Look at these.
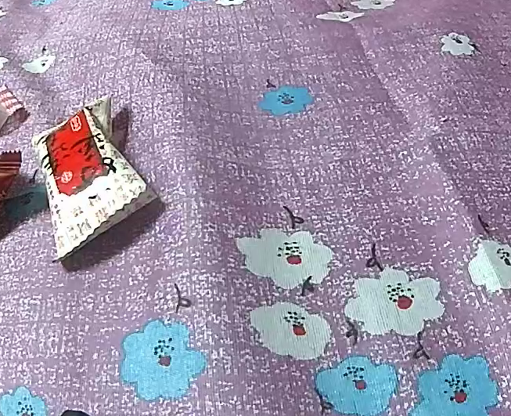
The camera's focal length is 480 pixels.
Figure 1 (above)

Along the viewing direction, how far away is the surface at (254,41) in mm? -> 241
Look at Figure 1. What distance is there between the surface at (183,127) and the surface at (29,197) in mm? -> 67
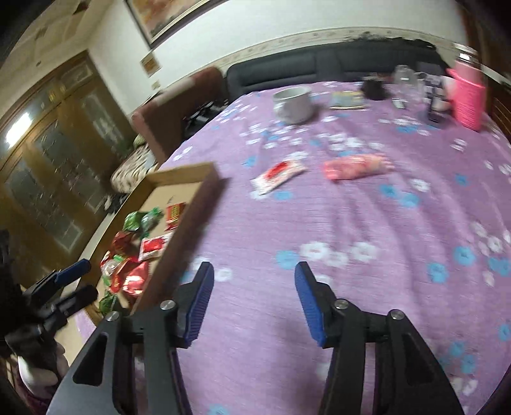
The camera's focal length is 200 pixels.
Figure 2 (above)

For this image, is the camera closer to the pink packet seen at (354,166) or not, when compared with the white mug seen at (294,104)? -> Yes
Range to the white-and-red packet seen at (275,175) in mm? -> 273
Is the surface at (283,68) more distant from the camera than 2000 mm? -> No
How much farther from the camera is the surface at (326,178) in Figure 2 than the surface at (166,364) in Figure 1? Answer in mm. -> 123
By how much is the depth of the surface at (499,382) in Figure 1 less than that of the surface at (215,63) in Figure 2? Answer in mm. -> 1401
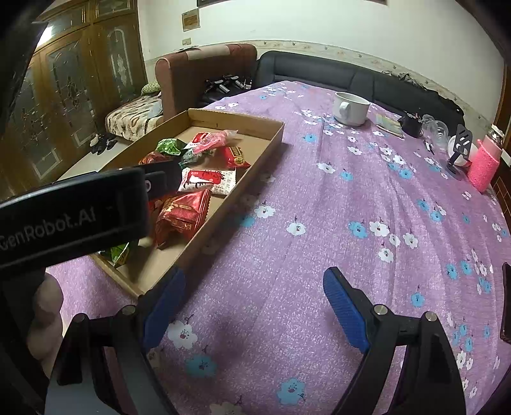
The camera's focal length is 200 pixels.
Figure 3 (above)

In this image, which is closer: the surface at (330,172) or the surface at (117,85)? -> surface at (330,172)
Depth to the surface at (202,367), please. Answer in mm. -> 111
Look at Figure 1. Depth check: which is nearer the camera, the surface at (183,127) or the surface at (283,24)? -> surface at (183,127)
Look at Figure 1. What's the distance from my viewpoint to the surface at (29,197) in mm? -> 174
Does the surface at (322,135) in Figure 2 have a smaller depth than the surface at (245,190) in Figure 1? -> No
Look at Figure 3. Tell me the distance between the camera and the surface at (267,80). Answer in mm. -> 1355
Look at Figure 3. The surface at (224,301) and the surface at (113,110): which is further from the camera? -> surface at (113,110)
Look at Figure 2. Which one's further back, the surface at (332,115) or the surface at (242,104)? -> surface at (242,104)
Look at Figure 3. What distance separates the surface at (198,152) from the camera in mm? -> 246
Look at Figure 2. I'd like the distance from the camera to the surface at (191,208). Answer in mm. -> 255
